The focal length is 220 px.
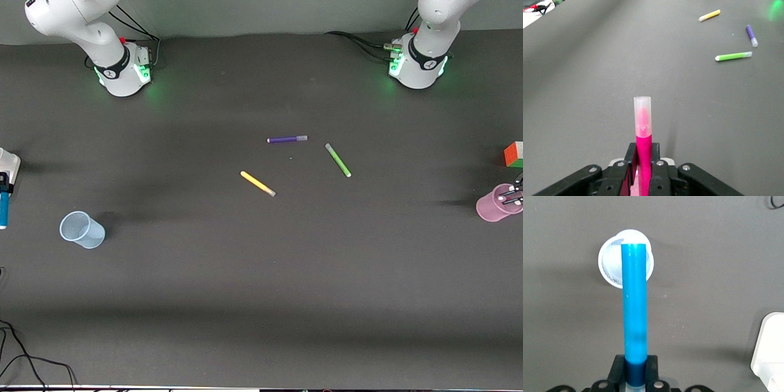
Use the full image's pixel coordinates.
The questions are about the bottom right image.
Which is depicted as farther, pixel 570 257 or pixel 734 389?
pixel 734 389

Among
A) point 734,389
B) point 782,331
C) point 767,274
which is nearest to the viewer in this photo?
point 767,274

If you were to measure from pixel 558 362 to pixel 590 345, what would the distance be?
9.7 centimetres

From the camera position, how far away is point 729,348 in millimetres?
542

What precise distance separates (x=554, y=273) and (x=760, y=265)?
43.5cm

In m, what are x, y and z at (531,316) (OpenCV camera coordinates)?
(-0.279, 0.052, 0.499)

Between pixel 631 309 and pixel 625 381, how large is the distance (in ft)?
0.17

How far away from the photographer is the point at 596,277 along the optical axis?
0.47 m

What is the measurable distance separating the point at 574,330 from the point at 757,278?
0.42 m

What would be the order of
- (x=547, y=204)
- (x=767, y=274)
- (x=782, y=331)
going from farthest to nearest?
(x=782, y=331) > (x=767, y=274) > (x=547, y=204)

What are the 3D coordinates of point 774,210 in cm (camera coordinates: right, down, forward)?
(23.4, -16.1, 43.7)

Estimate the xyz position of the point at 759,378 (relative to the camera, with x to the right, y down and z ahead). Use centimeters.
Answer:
(27.0, 21.6, 57.6)

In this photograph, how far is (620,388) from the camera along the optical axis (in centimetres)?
13.0

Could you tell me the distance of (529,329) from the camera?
510 millimetres

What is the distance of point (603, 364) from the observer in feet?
1.80

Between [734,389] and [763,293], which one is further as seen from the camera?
[734,389]

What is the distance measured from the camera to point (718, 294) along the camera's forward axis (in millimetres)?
493

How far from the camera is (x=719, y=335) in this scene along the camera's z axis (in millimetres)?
528

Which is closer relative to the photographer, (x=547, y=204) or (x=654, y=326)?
(x=547, y=204)

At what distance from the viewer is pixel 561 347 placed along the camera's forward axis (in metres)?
0.53

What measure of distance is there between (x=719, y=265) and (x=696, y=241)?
0.07 metres

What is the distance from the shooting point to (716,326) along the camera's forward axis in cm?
52.0

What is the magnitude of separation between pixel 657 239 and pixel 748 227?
181 mm
